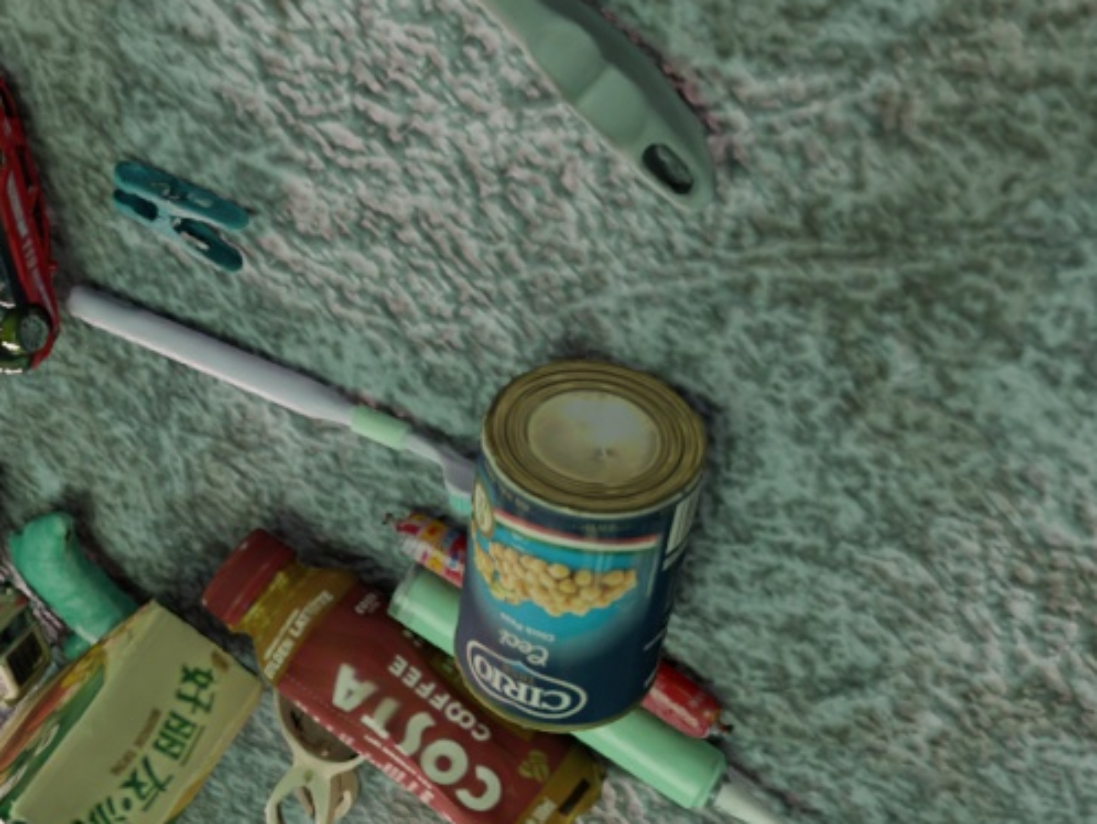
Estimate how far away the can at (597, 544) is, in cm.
69.1
